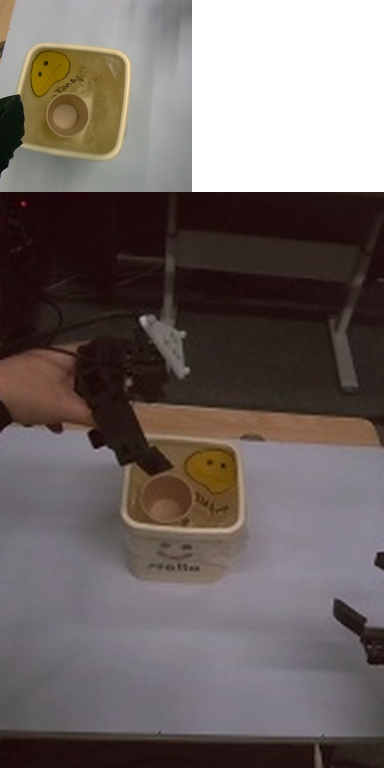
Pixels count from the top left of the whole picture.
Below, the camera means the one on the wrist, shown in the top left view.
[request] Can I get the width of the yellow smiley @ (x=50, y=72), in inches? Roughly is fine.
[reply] Approximately 3 inches.
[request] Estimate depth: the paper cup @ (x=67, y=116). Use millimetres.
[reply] Looks like 364 millimetres.
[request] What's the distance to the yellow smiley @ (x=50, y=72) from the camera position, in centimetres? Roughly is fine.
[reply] Its depth is about 30 centimetres.
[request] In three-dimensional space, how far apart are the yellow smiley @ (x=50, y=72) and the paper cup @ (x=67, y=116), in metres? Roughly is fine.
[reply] approx 0.11 metres
